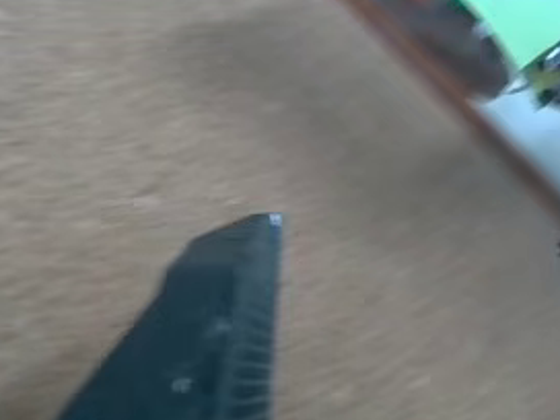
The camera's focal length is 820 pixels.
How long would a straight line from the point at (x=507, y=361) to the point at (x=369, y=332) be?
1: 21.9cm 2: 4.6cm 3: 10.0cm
2
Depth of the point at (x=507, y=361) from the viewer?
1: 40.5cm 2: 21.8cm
2
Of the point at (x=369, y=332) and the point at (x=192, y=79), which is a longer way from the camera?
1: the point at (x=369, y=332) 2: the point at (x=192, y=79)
2
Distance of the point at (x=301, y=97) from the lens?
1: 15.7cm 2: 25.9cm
2
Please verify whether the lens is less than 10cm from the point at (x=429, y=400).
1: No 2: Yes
1
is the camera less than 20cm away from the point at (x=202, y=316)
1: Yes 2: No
1
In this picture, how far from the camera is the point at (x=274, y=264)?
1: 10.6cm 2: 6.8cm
1
